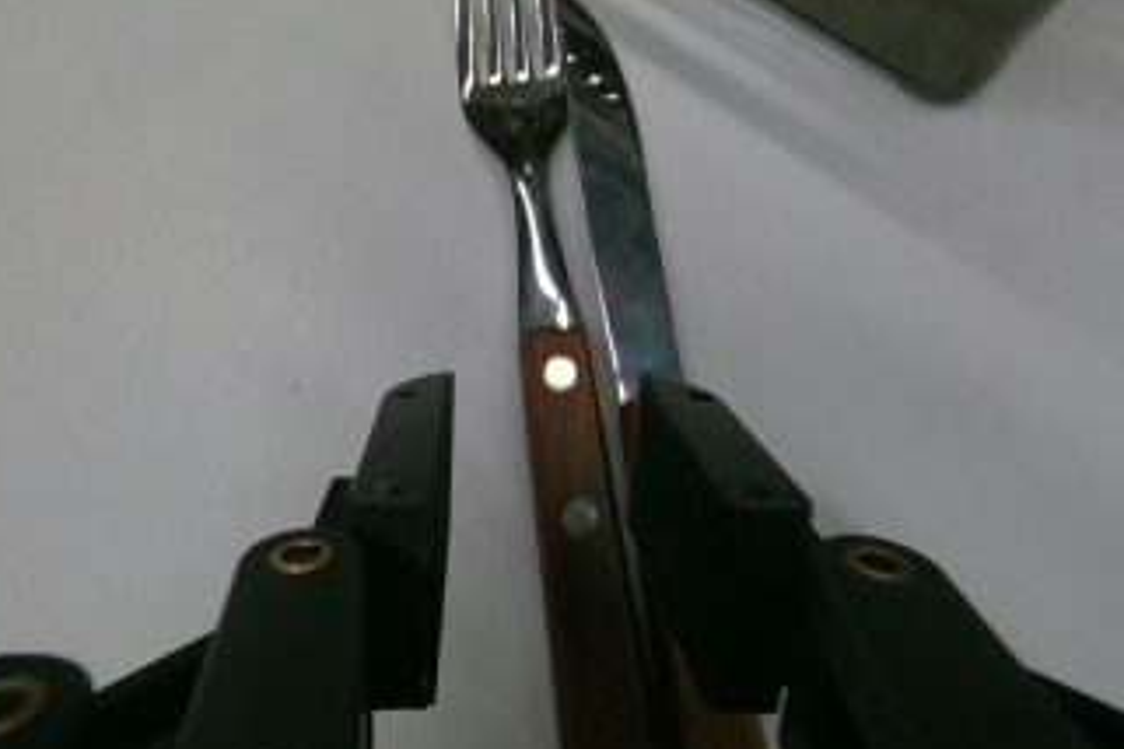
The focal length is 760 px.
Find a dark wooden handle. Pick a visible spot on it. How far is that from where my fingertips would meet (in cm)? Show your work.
Where the fingertips would meet: at (528, 423), depth ≈ 11.2 cm
Dark wooden handle: at (607, 726), depth ≈ 10.1 cm
Ahead = object depth - fingertip depth = 10.1 - 11.2 = -1.1 cm
Right of the fingertips ≈ 1.0 cm
Down from the fingertips ≈ 4.0 cm
Distance = √(ahead² + right² + down²) = √((-1.1)² + 1.0² + 4.0²) = 4.3 cm
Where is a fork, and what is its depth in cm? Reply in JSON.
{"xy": [512, 75], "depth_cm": 17.4}
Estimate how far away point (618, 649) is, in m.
0.107
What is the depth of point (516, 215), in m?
0.161
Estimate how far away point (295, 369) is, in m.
0.150
